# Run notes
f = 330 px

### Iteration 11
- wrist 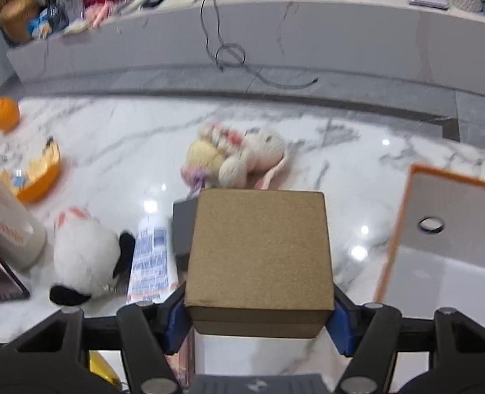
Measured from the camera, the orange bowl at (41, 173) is forty-nine centimetres away.
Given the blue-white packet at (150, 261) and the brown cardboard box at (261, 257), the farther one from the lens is the blue-white packet.

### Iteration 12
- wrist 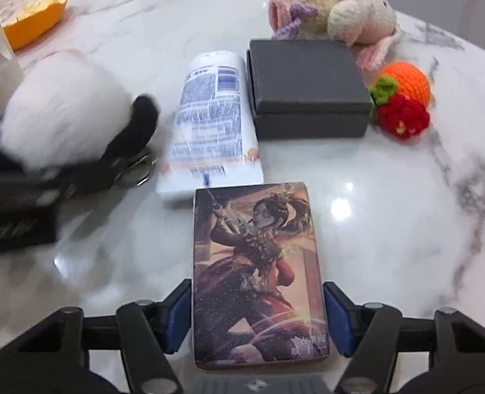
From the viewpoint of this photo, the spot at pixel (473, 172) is twenty centimetres away.
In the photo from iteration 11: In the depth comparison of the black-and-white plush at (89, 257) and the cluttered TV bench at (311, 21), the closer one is the black-and-white plush.

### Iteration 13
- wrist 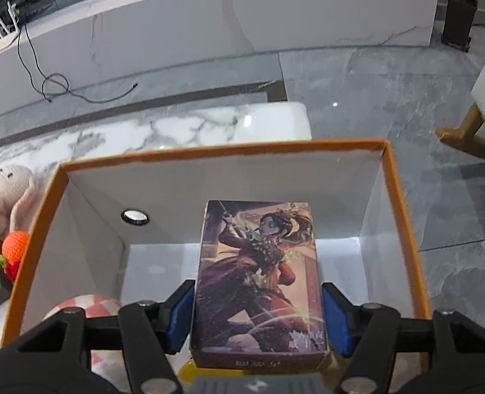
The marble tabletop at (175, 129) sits thirty-nine centimetres from the camera.
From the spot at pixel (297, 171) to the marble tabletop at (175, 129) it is twenty-two centimetres.
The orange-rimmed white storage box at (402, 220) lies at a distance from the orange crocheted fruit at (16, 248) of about thirty-three centimetres.

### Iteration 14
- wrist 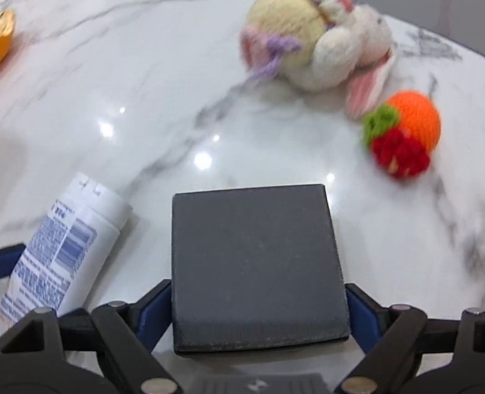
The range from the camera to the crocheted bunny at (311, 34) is eighteen centimetres.
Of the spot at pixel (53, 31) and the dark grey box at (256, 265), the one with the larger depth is the spot at pixel (53, 31).

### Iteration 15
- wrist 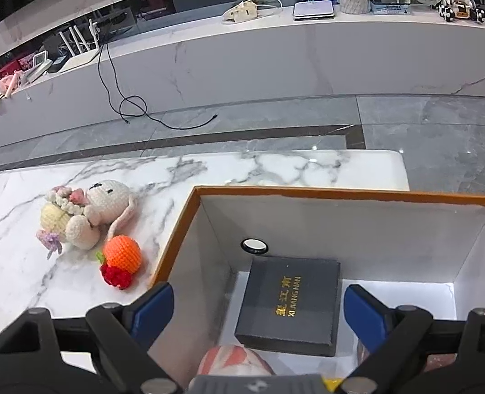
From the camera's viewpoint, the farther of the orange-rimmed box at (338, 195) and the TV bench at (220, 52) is the TV bench.
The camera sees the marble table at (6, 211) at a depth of fifty centimetres.
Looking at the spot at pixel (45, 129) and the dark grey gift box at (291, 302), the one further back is the spot at pixel (45, 129).
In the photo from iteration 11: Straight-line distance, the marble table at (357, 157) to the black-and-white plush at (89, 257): thirty-three centimetres.
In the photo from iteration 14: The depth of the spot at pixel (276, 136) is twenty-one centimetres.
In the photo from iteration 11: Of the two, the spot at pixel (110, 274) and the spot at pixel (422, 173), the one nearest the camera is the spot at pixel (422, 173).
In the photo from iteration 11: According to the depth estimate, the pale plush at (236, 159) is thirty-six centimetres from the camera.
